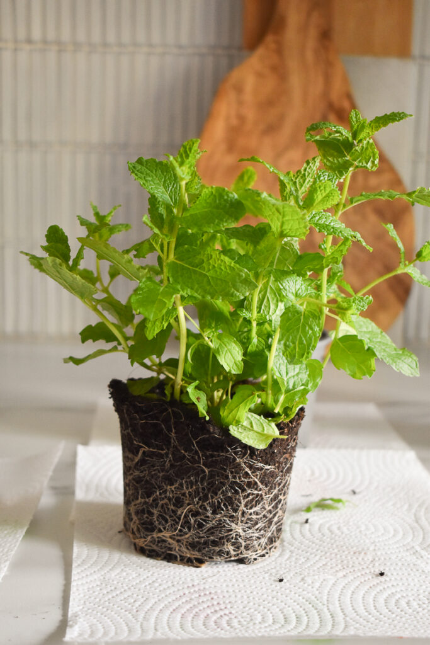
In the real scene, the exposed root at (199, 483) and the green mint leaf at (209, 274) are separated by 12.9 cm, point to point.
The depth of the green mint leaf at (209, 274) is 56.0 cm.
The plant stem at (330, 237) appears at a camera distance of 62.0 cm.
From the look of it, point (218, 339) is 59.2 cm from the camera.
Of point (303, 492) and point (272, 518), the camera is closer to point (272, 518).
